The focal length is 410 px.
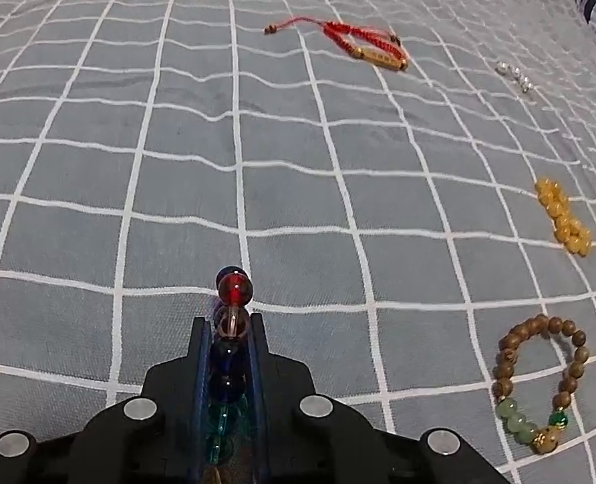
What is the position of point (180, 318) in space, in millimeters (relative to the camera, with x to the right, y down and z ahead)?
(-42, 28, 143)

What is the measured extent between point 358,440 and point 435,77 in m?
0.295

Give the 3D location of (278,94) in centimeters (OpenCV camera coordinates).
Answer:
(-0.9, -8.5, 22.7)

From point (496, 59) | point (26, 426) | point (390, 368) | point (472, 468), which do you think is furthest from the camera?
point (496, 59)

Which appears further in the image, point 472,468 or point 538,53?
point 538,53

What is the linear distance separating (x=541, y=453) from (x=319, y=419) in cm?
13.0

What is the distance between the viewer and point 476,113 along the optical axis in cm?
27.0

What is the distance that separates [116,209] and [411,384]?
0.137 meters

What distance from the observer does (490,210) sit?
21.0cm

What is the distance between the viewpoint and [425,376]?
5.85 inches

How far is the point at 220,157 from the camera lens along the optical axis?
0.624 ft

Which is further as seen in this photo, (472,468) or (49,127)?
(49,127)

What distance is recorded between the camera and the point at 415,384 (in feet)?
0.479

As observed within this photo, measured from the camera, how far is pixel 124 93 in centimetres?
19.9

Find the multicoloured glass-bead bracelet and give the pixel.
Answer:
(232, 330)

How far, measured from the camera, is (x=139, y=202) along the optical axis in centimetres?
16.3

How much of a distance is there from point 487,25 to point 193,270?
1.760 feet

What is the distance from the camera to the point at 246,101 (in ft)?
0.712
